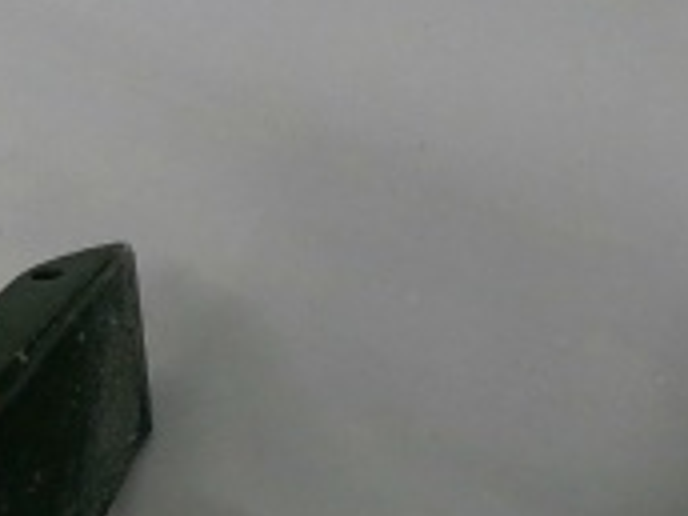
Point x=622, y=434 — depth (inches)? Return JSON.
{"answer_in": 3.9}
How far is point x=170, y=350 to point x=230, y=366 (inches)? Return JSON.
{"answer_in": 0.3}
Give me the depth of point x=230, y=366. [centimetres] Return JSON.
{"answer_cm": 10.4}
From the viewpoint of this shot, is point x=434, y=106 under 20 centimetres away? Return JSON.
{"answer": true}
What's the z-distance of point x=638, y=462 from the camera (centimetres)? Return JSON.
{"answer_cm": 9.7}
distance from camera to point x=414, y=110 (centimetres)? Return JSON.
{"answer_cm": 12.0}
